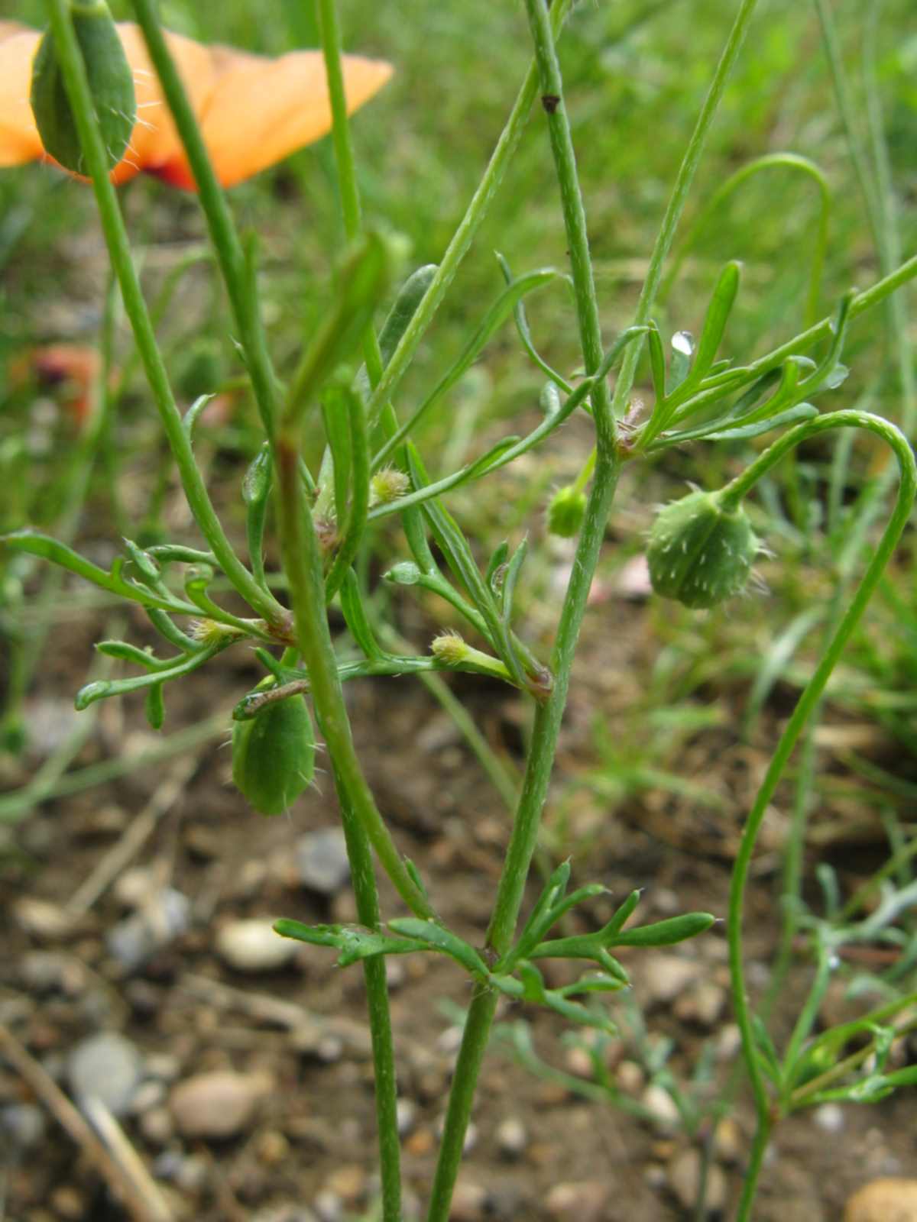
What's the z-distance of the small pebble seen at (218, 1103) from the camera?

11.8 inches

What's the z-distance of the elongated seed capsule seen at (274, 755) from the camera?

7.4 inches

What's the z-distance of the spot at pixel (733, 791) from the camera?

14.2 inches

